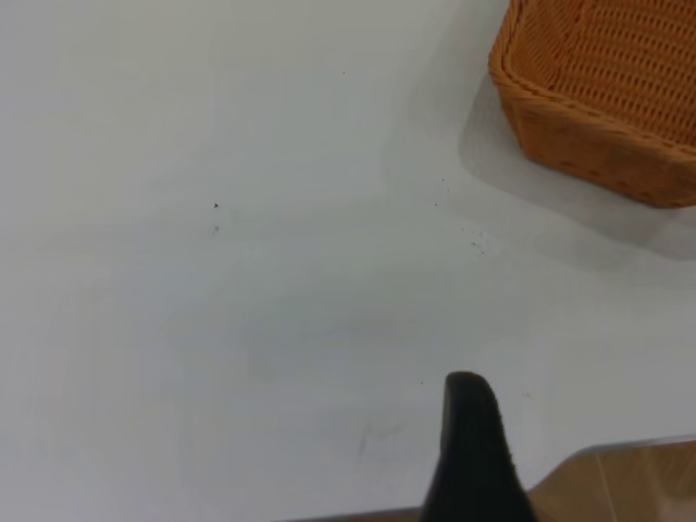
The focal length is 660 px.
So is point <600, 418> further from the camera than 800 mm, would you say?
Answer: no
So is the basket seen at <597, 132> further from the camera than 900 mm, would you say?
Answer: no
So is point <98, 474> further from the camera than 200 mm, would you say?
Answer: yes
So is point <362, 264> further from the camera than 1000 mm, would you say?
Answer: no
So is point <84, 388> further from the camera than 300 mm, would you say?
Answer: yes
